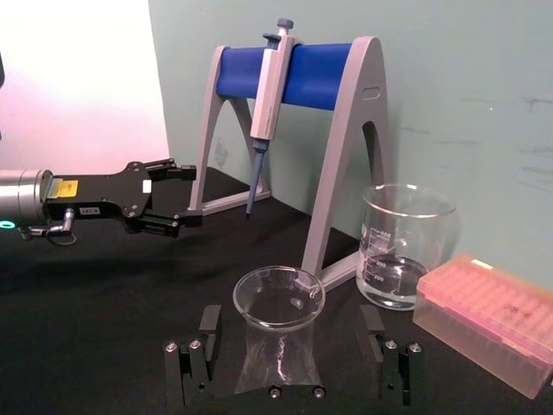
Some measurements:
distance camera to the point at (383, 101)	35.9 cm
distance camera to the point at (68, 216)	32.7 cm
distance camera to the point at (473, 324)	29.9 cm
distance camera to the point at (236, 252)	48.6 cm
distance camera to the point at (231, 120)	75.0 cm
